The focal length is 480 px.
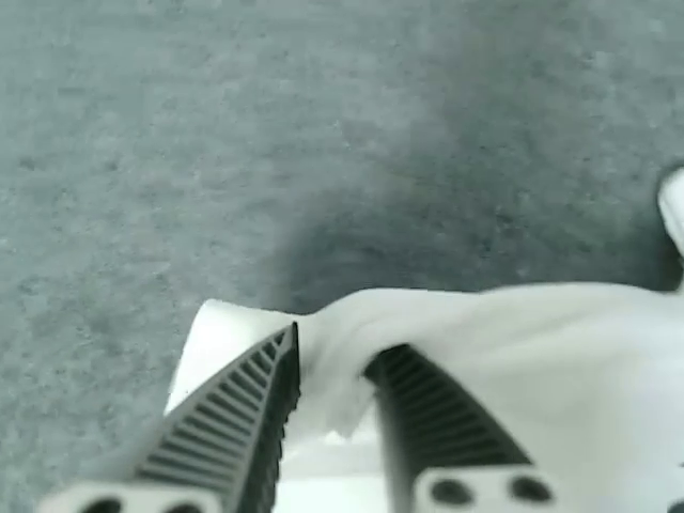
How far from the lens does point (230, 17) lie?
8.09 inches

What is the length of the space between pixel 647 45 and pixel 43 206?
0.828 ft

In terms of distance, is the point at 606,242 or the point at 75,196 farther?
the point at 75,196

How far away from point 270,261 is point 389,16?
0.11 metres

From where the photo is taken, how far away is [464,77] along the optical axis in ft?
0.63

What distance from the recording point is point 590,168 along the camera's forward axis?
0.18 metres

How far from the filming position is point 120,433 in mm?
190

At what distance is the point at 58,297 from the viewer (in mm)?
199

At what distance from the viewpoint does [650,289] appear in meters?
0.18

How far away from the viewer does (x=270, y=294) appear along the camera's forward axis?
0.19 meters

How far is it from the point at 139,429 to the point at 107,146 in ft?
0.38

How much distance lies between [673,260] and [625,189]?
0.03m

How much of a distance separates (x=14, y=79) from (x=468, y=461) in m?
0.24

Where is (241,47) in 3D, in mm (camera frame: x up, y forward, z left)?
(88, 204, 42)

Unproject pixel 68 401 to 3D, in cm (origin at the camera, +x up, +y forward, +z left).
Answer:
(-5.7, 19.4, 10.9)

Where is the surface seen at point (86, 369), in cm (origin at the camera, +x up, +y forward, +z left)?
(-4.5, 19.5, 10.2)

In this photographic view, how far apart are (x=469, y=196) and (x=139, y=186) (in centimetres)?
13.4

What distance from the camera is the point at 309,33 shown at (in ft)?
0.66

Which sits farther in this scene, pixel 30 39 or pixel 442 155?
pixel 30 39

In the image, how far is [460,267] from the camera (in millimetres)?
185
